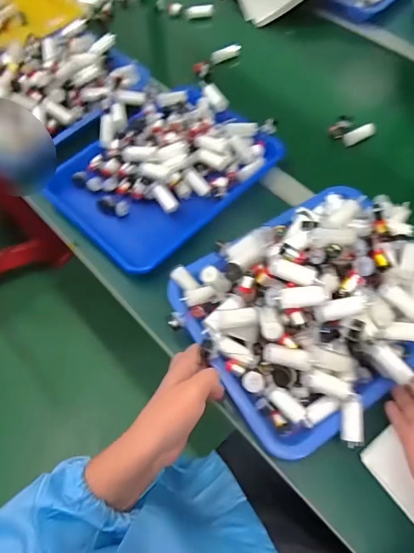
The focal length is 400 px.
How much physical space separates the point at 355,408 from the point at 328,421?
3.3 centimetres

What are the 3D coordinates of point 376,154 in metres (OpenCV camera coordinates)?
(0.376, -0.271, 0.878)

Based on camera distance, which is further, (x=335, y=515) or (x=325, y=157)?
(x=325, y=157)

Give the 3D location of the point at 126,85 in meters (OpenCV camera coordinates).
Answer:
(-0.152, -0.361, 0.749)

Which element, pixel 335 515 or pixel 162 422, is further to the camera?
pixel 335 515

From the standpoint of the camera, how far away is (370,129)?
0.685 m

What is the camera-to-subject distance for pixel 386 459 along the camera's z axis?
0.436m

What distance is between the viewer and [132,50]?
4.871 feet

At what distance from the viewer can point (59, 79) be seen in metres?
0.695

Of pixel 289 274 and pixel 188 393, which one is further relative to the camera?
pixel 289 274

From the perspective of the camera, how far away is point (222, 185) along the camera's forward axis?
0.629 meters

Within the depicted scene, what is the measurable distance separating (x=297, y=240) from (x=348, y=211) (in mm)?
78

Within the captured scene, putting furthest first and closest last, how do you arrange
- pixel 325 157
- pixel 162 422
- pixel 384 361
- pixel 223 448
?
pixel 325 157 > pixel 223 448 > pixel 384 361 > pixel 162 422

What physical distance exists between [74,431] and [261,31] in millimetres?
1087

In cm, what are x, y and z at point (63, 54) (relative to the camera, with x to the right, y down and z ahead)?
(-25.3, -39.1, 69.6)

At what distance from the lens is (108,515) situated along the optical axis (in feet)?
1.148

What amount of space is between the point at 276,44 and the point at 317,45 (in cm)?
9.2

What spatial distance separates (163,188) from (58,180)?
17.1 cm

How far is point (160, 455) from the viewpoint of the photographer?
0.379 m

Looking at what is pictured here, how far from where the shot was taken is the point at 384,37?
870mm

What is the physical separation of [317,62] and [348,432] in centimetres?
78.8

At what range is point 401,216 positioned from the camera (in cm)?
53.3

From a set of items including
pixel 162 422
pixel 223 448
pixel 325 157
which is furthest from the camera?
pixel 325 157
